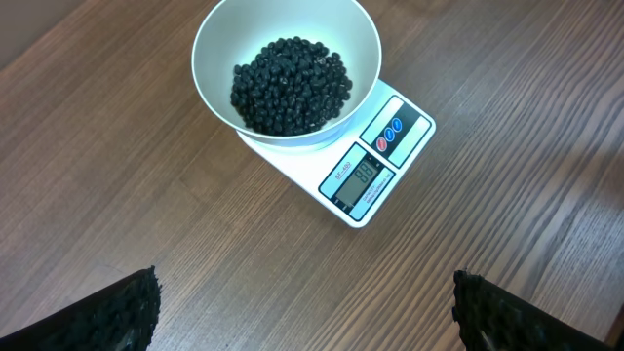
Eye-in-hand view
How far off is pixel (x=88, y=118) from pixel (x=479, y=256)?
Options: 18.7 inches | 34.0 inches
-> 18.7 inches
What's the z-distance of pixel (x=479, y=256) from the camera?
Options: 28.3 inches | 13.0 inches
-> 13.0 inches
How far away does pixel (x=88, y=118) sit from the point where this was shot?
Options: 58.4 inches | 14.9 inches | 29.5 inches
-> 14.9 inches
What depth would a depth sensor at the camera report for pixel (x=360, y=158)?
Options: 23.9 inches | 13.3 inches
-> 13.3 inches
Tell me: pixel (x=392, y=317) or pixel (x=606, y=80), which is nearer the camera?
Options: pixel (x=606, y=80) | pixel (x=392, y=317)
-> pixel (x=392, y=317)
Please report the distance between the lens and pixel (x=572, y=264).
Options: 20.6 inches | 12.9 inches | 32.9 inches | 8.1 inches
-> 12.9 inches
